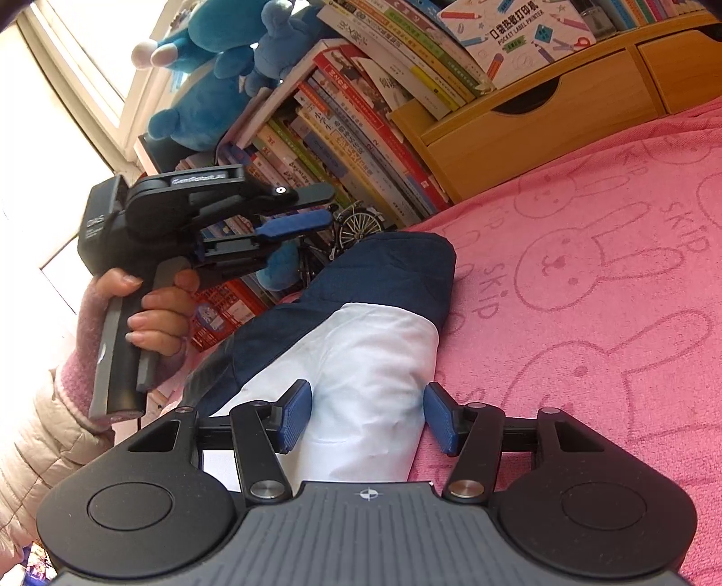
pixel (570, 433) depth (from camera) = 7 centimeters.
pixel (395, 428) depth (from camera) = 12 centimeters.
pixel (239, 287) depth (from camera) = 53 centimeters.
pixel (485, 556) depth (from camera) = 4 centimeters.
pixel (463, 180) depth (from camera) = 31 centimeters.
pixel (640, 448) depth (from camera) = 8 centimeters.
